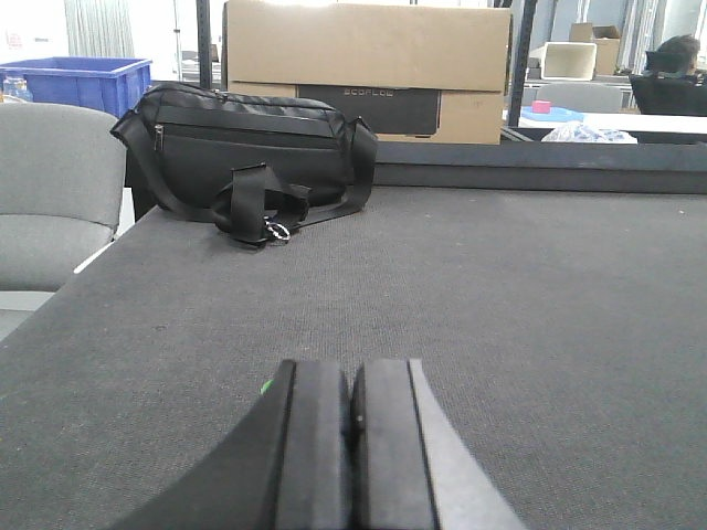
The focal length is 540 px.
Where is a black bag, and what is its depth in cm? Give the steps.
Position in the image: (249, 149)
Edges: (127, 152), (372, 184)
Size in the image = √((372 − 127)² + (184 − 152)²) = 247 px
Actual size ≈ 33.1 cm
Distance from the camera = focal length × actual size ÷ size in the image = 540 × 33.1 ÷ 247 = 72.4 cm
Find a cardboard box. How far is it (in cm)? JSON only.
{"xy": [365, 50], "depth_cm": 86.1}
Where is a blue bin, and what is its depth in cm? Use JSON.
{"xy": [77, 81], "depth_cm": 130.4}
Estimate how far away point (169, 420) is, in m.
0.34
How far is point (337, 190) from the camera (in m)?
0.79
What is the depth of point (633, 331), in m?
0.47
